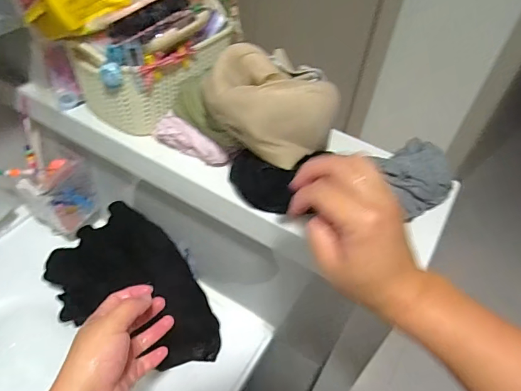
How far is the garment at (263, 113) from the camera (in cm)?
38.9
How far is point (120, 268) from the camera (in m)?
0.519
